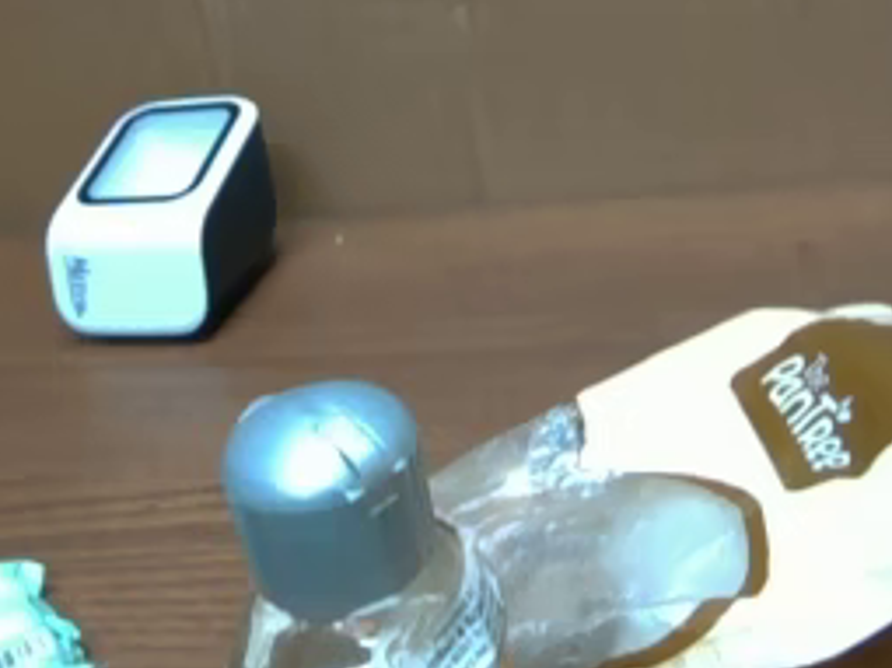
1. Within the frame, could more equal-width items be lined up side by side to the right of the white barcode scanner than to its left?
yes
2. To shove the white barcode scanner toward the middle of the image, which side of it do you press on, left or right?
left
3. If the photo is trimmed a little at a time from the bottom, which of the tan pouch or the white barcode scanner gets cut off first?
the tan pouch
